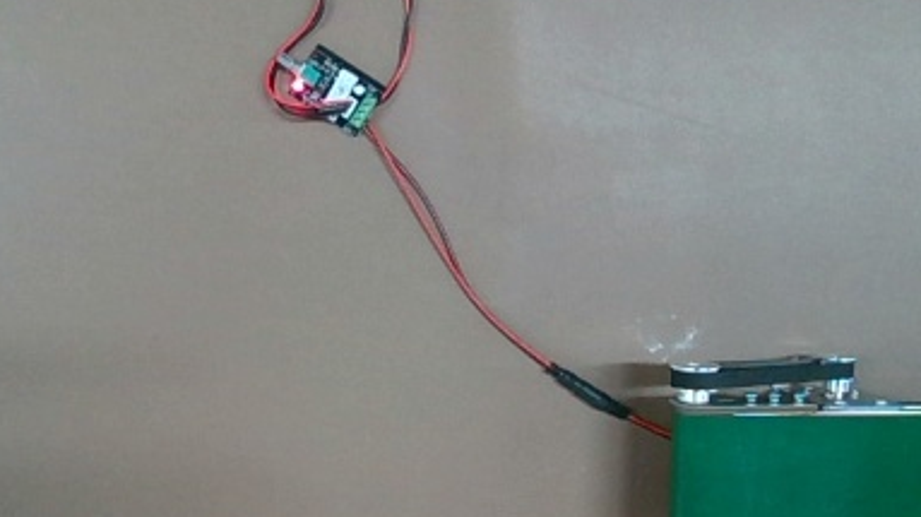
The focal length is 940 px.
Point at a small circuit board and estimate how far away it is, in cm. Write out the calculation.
Position in the image: (328, 80)
Edge pixels: (302, 67), (372, 113)
Apparent span = √((372 - 302)² + (113 - 67)²) = 84 px
Real span ≈ 5.0 cm
Distance = focal length · real span / apparent span = 940 · 5.0 / 84 = 56.0 cm
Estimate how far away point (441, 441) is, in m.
0.598
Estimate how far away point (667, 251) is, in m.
0.588
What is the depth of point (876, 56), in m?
0.577
